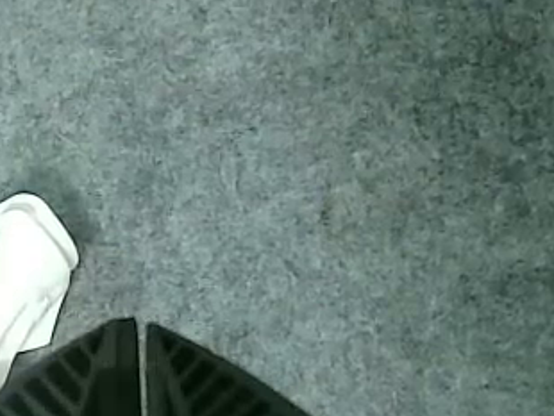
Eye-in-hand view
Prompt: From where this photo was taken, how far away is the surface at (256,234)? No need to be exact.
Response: That's 29 centimeters.

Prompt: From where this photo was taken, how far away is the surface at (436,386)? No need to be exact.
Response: That's 28 centimeters.

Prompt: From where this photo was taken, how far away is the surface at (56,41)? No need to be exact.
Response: That's 29 centimeters.

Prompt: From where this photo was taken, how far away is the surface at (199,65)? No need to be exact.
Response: That's 29 centimeters.

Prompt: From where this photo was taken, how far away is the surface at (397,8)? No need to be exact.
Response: That's 29 centimeters.

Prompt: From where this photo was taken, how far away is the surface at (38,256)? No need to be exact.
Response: That's 27 centimeters.

